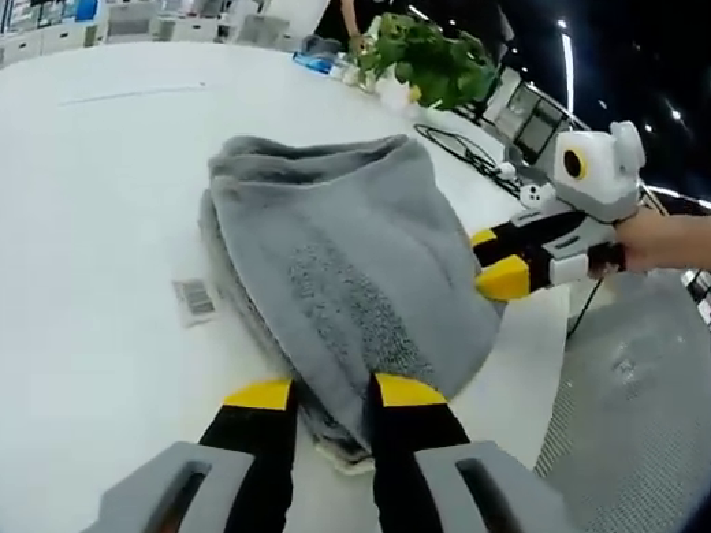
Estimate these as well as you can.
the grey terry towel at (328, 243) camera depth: 0.14 meters
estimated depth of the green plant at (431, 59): 0.55 meters
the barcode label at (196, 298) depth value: 0.13 meters
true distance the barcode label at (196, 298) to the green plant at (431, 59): 0.71 meters
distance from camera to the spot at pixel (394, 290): 0.14 meters
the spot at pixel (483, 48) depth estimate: 0.56 meters
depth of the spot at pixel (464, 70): 0.55 meters
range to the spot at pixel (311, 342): 0.11 meters
